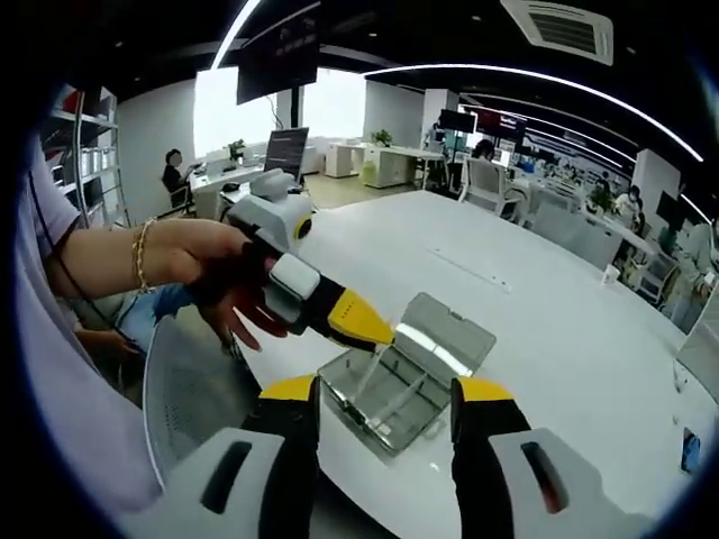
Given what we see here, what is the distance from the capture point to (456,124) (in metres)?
3.262

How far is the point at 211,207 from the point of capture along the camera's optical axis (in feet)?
6.012

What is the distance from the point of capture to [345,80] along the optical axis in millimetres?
3934

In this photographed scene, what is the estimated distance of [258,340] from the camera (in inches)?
15.35

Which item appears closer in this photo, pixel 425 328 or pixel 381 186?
pixel 425 328

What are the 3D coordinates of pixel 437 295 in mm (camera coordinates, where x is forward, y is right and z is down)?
(540, 139, 53)

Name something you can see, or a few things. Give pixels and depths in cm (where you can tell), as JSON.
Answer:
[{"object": "seated person", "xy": [174, 174]}, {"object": "white table", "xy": [539, 337], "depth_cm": 43.3}, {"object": "clear plastic box", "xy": [388, 395]}, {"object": "gold bracelet", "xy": [139, 255]}]

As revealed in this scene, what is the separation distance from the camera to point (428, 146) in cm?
428.0

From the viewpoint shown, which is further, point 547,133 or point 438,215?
point 547,133

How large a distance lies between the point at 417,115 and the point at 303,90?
3247 millimetres

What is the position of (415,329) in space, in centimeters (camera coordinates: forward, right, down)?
(38.7, 6.2, 9.5)

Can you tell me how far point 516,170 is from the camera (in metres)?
4.660

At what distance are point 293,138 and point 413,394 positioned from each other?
976mm

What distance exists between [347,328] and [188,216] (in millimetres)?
3830

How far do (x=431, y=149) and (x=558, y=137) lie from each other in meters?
3.943

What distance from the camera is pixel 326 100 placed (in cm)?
395.4

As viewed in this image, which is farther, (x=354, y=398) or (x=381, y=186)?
(x=381, y=186)

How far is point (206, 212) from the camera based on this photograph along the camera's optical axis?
1.884 metres
